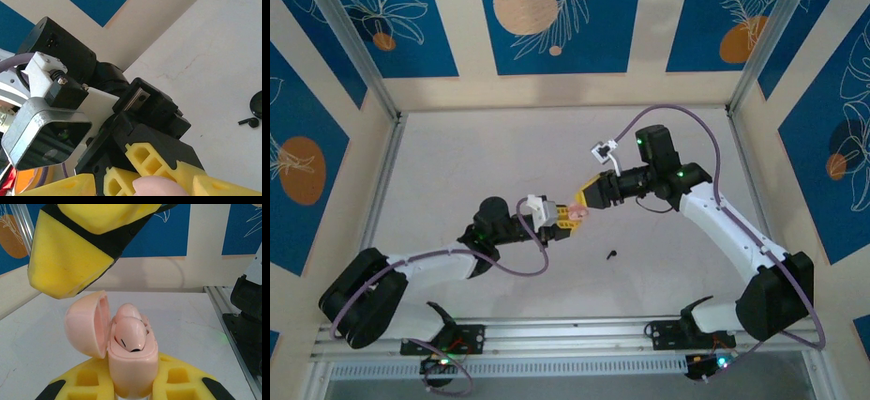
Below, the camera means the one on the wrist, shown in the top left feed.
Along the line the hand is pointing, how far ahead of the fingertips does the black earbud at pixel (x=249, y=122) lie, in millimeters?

approx. 228 millimeters

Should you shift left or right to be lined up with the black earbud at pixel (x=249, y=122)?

right

